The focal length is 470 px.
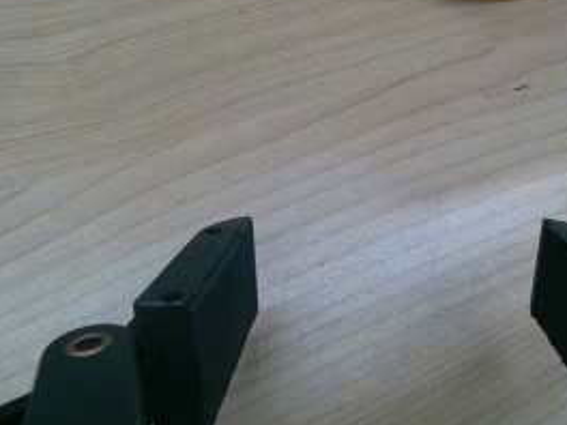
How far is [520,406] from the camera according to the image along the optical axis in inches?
3.90

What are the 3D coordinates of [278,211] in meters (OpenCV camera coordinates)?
(-0.001, 0.000, 0.131)

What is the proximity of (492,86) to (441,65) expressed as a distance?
0.064 feet

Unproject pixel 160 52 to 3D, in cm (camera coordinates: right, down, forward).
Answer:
(-4.1, -5.4, 16.6)

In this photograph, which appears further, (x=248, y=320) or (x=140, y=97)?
(x=140, y=97)

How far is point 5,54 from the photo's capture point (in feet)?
0.549

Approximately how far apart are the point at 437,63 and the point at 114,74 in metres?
0.108

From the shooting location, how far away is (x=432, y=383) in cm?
10.4

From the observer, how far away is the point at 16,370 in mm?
112

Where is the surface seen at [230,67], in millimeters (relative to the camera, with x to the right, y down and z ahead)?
(-17, -48, 161)

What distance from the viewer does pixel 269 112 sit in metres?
0.150

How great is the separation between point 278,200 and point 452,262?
51mm

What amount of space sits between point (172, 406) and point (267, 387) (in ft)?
0.129

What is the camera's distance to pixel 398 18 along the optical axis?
0.567 ft

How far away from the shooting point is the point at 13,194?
0.138 meters

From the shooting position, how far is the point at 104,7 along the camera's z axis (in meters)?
0.179

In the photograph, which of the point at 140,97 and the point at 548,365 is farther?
the point at 140,97

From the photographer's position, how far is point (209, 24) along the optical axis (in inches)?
6.81

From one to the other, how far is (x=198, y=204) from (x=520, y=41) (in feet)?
0.430

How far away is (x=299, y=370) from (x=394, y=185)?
0.192 ft

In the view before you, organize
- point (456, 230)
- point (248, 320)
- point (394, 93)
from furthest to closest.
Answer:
point (394, 93), point (456, 230), point (248, 320)

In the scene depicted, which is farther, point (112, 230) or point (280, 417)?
point (112, 230)

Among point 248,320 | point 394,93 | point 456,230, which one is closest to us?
point 248,320
